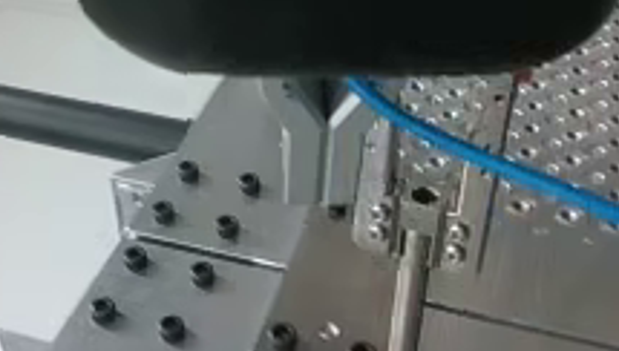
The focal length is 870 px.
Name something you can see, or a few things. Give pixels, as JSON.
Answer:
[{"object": "clip", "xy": [418, 205]}]

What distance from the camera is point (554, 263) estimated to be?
37.1 cm

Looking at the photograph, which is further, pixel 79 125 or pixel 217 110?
pixel 79 125

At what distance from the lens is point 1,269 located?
1.302 meters

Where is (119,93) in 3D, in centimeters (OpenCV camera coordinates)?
(-36.0, -15.5, 163.1)

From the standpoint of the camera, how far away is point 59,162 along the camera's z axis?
4.884 feet

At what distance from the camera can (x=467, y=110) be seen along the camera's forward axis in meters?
0.452

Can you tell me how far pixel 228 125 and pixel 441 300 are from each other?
148mm

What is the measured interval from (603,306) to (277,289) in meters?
0.127

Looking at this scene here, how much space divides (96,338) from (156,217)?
0.217 feet

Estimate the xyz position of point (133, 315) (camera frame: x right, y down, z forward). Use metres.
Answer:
(-0.069, 0.055, 0.343)

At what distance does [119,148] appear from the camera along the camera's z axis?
0.486 metres

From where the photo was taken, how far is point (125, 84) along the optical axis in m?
1.653

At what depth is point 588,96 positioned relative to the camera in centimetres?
46.7

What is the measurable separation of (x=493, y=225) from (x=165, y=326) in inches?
5.87

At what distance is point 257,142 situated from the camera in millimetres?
429

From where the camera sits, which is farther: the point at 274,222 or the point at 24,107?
the point at 24,107
